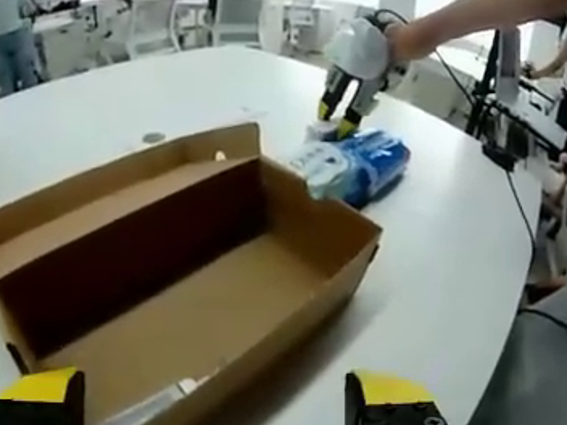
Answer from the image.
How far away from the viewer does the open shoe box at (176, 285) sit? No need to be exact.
1 ft

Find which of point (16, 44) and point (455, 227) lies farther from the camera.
Point (16, 44)

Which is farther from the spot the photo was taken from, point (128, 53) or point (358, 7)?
Point (358, 7)

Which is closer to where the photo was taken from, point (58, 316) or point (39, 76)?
Point (58, 316)

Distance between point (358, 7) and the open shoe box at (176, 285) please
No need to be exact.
17 ft

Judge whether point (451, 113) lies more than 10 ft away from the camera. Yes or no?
No

